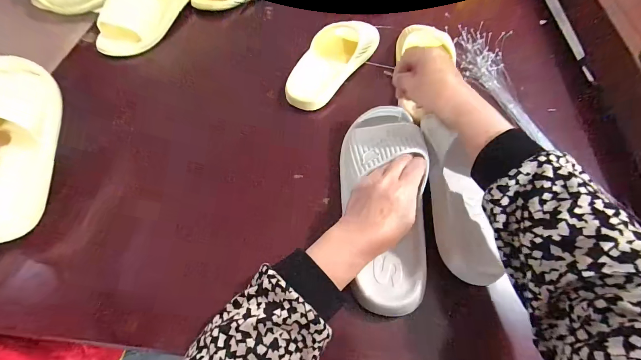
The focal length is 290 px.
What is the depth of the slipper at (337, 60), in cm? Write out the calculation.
Opposite edges: (366, 22), (289, 103)
Real size parallel to the image plane ≈ 19.8 cm
Apparent size = √((366 − 289)² + (103 − 22)²) = 112 px
Distance from the camera = focal length × real size ÷ apparent size = 290 × 19.8 ÷ 112 = 51.3 cm
